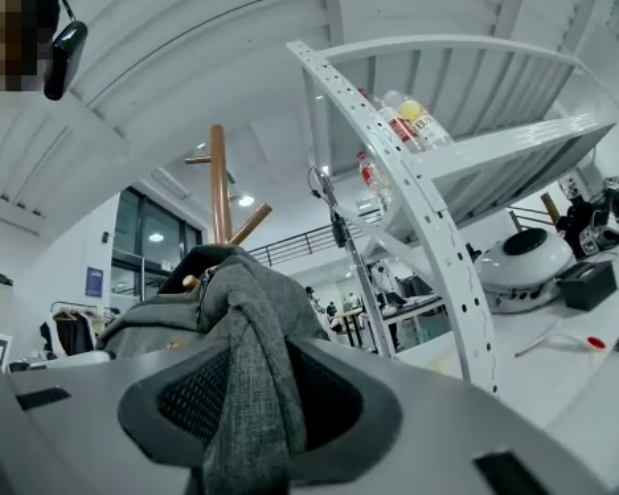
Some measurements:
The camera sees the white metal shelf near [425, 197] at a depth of 286 mm.
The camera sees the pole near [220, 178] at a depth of 351 mm.
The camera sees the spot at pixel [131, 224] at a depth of 3421 mm.
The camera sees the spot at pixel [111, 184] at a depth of 1220 mm.
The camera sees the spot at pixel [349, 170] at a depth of 1007 mm.
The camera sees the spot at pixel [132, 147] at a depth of 1140 mm.
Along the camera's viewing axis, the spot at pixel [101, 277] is 2089 mm out.
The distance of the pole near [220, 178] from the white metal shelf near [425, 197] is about 361 mm.
